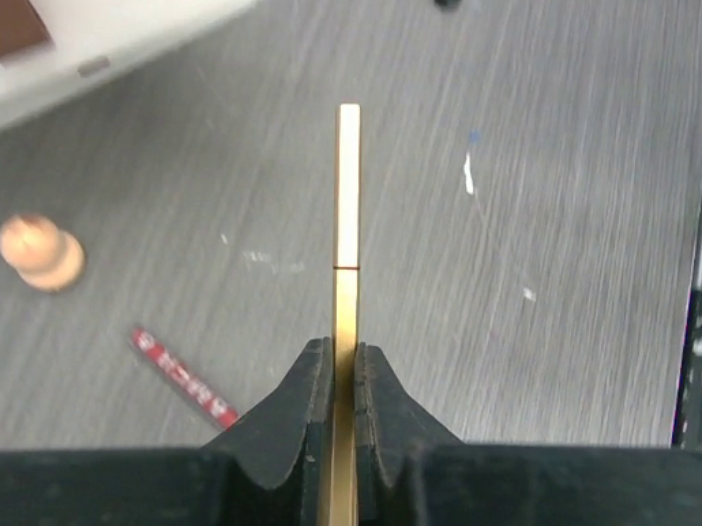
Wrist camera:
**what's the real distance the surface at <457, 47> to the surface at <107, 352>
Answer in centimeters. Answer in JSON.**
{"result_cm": 31.5}

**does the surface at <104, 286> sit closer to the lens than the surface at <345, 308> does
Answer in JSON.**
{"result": false}

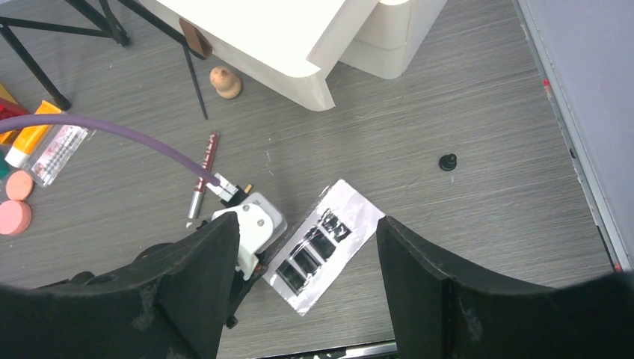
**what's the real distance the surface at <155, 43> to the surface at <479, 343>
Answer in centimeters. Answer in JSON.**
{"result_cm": 62.5}

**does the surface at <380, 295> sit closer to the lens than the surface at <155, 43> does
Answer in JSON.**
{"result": true}

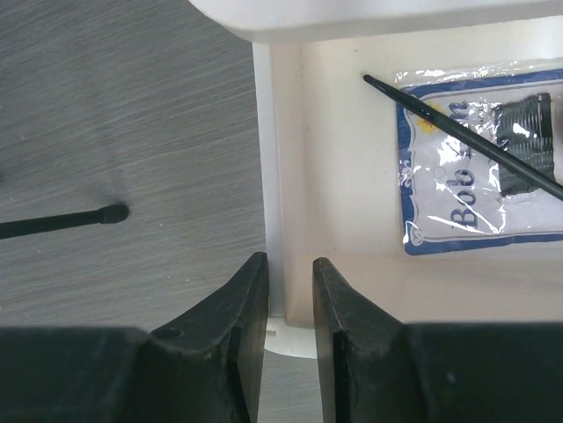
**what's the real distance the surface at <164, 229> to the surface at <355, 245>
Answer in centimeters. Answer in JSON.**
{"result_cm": 25.3}

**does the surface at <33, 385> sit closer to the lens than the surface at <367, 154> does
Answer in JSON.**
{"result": true}

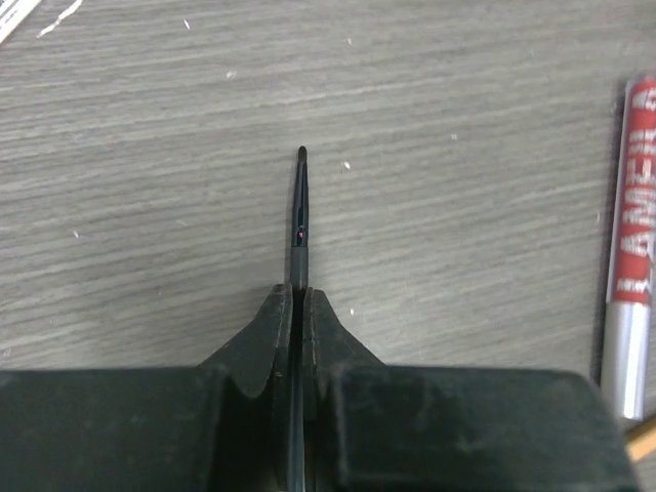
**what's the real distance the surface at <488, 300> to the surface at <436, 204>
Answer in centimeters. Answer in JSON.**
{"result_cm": 4.0}

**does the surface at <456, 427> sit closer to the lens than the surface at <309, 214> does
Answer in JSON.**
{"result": true}

